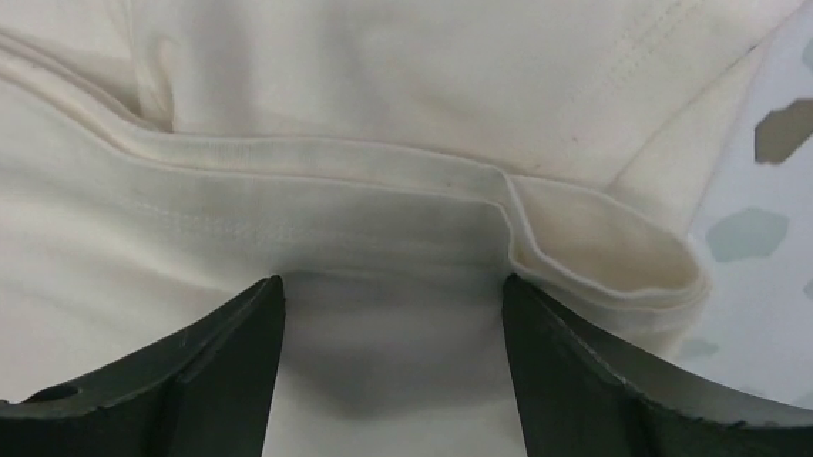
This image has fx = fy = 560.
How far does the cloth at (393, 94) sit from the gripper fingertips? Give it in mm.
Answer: 51 mm
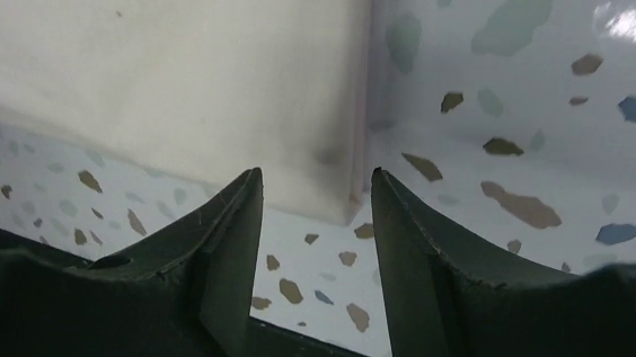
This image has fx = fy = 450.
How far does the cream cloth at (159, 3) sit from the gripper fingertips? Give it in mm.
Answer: 108 mm
